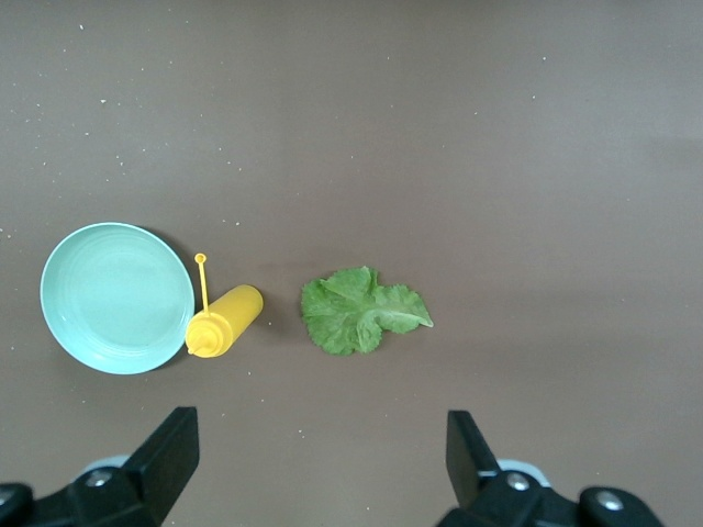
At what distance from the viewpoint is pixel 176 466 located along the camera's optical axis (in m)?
0.132

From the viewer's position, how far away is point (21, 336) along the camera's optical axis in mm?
574

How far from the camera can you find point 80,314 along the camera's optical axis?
0.558 meters

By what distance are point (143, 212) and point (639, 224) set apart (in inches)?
24.96

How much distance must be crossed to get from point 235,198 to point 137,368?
25.8 cm

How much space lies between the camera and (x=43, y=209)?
1.794 ft

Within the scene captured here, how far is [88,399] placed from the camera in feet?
1.920

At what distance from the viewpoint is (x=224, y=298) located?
1.573 ft

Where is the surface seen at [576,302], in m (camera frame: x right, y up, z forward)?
(0.289, -0.048, 0.550)

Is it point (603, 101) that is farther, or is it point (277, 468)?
point (277, 468)

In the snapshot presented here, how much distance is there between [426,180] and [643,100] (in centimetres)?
27.8

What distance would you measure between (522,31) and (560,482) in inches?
23.47

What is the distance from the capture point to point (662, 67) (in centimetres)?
50.6

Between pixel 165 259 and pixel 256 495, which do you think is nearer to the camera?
pixel 165 259

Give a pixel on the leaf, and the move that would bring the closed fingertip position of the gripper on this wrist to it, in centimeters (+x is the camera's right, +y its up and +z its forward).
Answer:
(357, 311), offset (1.5, 0.1, 38.6)

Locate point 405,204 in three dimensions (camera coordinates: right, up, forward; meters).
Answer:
(0.065, 0.077, 0.537)

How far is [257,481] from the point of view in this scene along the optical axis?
598 millimetres

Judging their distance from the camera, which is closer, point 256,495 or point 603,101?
point 603,101
